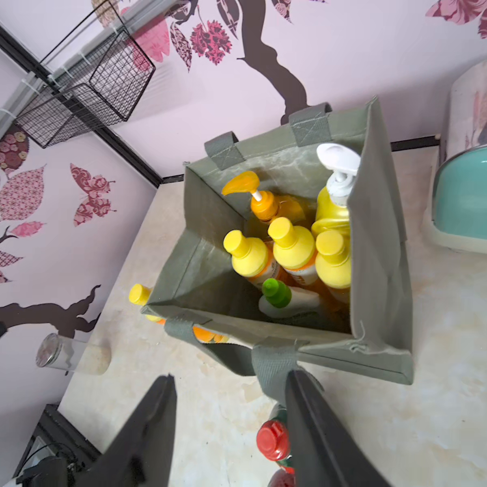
How far would my fingertips travel in a straight line to get to the white pump at column 339, row 158?
Roughly 23.4 cm

